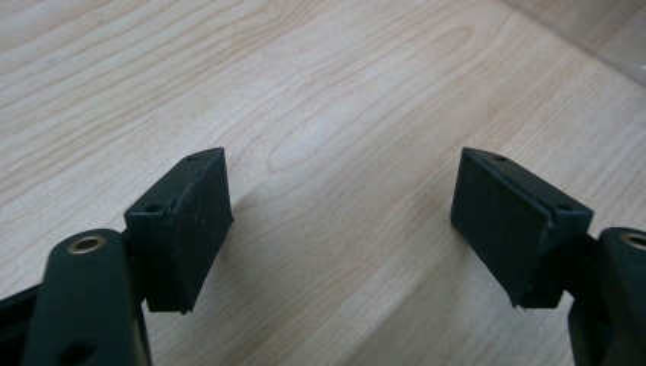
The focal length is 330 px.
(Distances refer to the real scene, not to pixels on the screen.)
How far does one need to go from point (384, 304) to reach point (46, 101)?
138 millimetres

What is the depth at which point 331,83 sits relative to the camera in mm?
127

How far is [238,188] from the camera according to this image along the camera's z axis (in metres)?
0.108

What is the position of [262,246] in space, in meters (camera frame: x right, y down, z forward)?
(-0.018, 0.019, 0.100)

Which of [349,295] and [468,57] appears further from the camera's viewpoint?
[468,57]

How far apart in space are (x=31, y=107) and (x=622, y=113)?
219 mm

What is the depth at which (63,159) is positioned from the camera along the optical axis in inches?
4.37

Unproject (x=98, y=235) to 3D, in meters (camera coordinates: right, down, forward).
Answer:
(-0.046, 0.011, 0.067)

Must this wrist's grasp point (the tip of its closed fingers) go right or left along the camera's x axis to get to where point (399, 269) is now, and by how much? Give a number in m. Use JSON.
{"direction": "right", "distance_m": 0.018}

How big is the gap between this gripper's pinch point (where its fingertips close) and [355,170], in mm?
8

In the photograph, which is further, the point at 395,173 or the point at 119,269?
the point at 395,173

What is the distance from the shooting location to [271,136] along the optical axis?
4.59 inches

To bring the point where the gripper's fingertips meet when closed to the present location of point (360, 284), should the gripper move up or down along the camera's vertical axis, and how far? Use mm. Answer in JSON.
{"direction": "down", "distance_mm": 34}

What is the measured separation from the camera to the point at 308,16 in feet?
0.466

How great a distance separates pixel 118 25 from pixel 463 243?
15.9 centimetres

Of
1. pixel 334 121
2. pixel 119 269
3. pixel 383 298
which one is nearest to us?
pixel 119 269

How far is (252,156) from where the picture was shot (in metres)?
0.113

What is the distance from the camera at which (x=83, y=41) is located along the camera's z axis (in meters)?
0.133

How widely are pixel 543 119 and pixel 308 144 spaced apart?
88 millimetres

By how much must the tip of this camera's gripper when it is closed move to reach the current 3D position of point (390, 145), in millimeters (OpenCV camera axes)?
(19, -9, 8)

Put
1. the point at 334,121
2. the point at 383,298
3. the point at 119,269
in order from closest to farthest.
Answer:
the point at 119,269 < the point at 383,298 < the point at 334,121

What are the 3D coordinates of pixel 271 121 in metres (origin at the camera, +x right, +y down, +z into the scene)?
(-0.018, -0.022, 0.119)

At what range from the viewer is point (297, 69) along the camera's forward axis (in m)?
0.130

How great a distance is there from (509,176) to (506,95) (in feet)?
0.229

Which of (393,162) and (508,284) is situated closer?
(508,284)

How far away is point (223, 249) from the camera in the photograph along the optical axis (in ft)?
0.327

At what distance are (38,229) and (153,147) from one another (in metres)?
0.041
